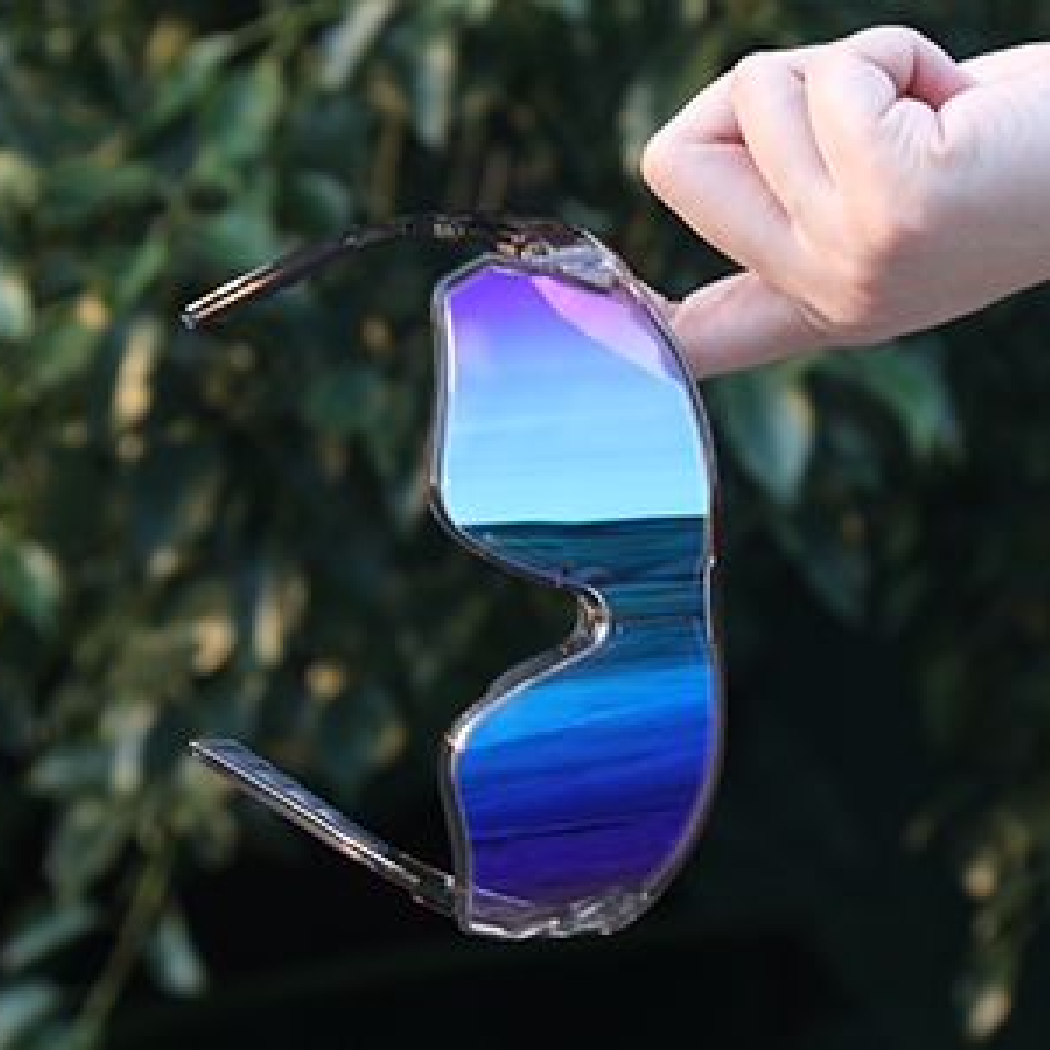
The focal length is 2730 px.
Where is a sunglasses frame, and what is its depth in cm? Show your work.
Pixel: (589, 628)
Endpoints: (477, 215), (498, 936)
Size in the image = sqrt((498 - 477)^2 + (936 - 215)^2) = 721 px
Physical size ≈ 13.8 cm
Distance = focal length * physical size / size in the image = 2730 * 13.8 / 721 = 52.3 cm
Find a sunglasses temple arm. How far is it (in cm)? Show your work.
Pixel: (351, 243)
Endpoints: (180, 316), (558, 225)
Size in the image = sqrt((558 - 180)^2 + (316 - 225)^2) = 389 px
Physical size ≈ 7.6 cm
Distance = focal length * physical size / size in the image = 2730 * 7.6 / 389 = 53.3 cm
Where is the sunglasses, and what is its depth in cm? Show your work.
Pixel: (568, 523)
Endpoints: (533, 222), (568, 929)
Size in the image = sqrt((568 - 533)^2 + (929 - 222)^2) = 708 px
Physical size ≈ 13.1 cm
Distance = focal length * physical size / size in the image = 2730 * 13.1 / 708 = 50.5 cm
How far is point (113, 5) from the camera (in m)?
0.938
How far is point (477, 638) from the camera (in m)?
0.989
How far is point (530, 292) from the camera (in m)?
0.517
